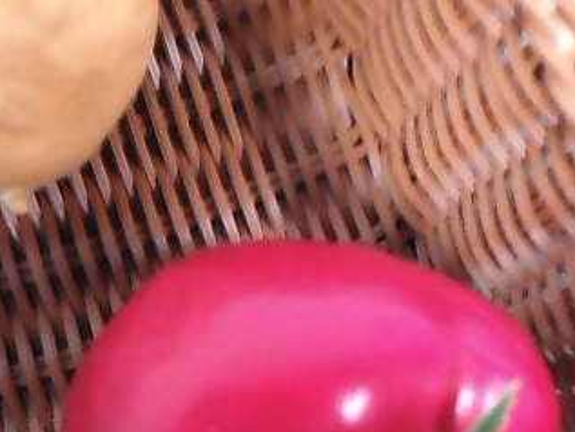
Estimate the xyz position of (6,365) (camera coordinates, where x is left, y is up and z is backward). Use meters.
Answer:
(0.063, -0.034, -0.187)

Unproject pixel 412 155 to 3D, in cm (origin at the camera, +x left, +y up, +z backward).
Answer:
(-2.7, 1.3, -18.0)

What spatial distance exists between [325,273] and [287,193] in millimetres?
77

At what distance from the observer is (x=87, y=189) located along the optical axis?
0.637ft

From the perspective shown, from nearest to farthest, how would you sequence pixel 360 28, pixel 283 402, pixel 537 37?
pixel 283 402
pixel 537 37
pixel 360 28

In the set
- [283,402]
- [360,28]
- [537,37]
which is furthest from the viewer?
[360,28]

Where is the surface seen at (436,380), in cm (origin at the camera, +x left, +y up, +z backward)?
(-2.1, -2.3, -11.4)

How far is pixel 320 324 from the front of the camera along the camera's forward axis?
0.11m

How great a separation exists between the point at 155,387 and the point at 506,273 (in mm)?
80

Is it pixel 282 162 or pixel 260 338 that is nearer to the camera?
pixel 260 338

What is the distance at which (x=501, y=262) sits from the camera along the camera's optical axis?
163 mm

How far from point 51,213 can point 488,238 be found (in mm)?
99

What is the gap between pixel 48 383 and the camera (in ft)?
0.62

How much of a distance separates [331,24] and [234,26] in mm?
23

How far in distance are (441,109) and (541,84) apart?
28 mm

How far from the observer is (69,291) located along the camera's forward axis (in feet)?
0.62

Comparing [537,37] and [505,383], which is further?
[537,37]

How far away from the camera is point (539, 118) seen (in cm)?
14.5

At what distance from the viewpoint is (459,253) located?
0.573 feet

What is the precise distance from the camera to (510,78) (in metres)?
0.15

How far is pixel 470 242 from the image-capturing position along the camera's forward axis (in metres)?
0.17

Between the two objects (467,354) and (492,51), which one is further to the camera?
(492,51)
